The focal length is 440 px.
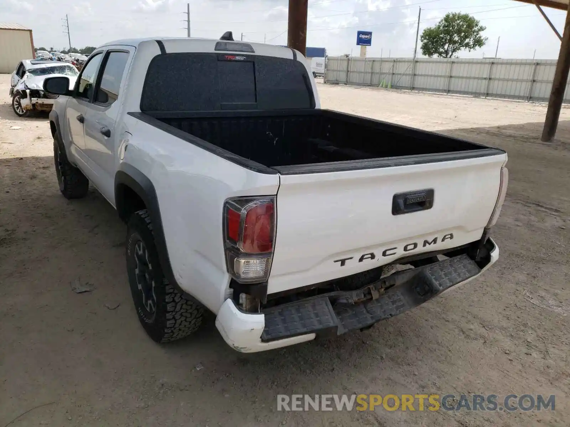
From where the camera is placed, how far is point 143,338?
3.05 metres

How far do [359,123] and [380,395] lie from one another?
219 centimetres

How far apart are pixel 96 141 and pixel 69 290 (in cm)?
128

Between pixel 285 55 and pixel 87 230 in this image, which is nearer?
pixel 285 55

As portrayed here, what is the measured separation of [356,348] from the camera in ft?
9.89

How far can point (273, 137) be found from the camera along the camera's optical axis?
3975 mm

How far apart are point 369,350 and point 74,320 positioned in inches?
83.7

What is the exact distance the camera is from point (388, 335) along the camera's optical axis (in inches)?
125

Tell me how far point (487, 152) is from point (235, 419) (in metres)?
2.09

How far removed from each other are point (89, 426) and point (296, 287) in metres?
1.33

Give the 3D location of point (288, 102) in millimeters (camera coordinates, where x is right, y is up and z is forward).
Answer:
(28, 1025, 4078)

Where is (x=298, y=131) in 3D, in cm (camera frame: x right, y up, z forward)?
(12, 76, 409)

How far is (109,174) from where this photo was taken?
11.6 ft

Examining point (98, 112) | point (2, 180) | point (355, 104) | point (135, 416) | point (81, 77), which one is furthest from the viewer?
point (355, 104)

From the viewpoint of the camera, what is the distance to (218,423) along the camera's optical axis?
236cm

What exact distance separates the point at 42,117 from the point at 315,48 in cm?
5981

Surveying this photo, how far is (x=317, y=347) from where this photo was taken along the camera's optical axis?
3008mm

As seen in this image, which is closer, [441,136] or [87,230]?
[441,136]

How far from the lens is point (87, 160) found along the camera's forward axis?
13.9 ft

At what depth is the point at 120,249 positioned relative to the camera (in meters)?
4.39

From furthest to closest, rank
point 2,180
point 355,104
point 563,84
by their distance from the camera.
point 355,104, point 563,84, point 2,180

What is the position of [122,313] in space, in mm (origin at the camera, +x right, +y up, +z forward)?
(-1225, -757, 3334)

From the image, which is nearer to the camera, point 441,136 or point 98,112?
point 441,136
